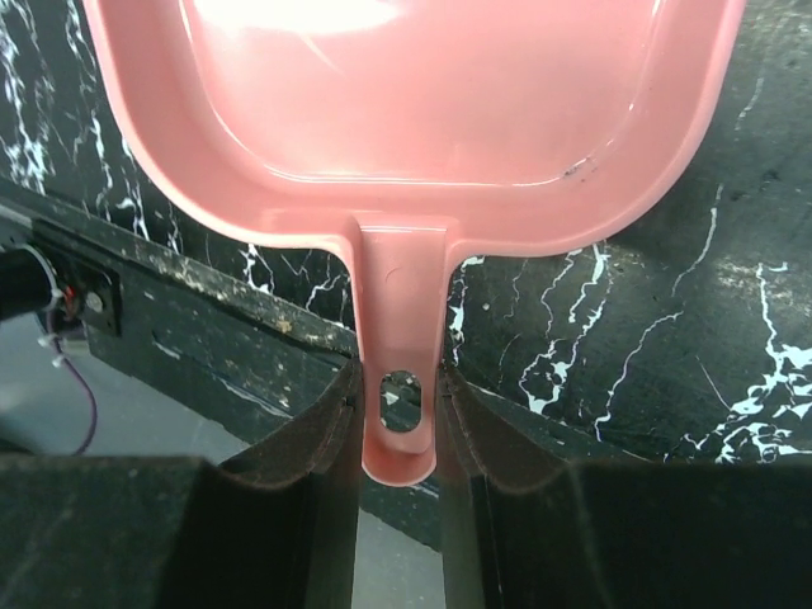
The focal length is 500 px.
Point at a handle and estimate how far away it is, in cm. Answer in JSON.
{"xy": [401, 275], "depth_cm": 13.8}
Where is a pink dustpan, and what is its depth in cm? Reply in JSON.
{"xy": [407, 138], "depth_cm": 14.3}
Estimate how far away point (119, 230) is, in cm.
42.0
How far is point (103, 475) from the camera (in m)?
0.03
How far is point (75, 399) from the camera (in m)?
0.57
